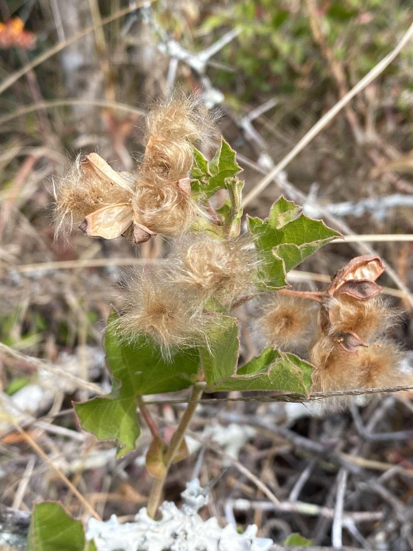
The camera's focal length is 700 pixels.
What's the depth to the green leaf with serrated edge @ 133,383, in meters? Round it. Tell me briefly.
Close to 0.15 m.
